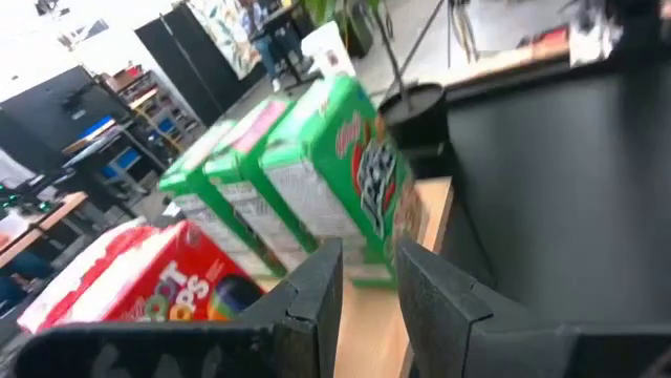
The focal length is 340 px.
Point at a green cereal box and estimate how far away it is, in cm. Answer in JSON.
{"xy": [337, 169], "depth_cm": 18.6}
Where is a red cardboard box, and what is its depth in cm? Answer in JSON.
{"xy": [164, 277], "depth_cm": 15.8}
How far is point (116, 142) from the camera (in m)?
2.779
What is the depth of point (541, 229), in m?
0.375
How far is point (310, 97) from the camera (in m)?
0.208
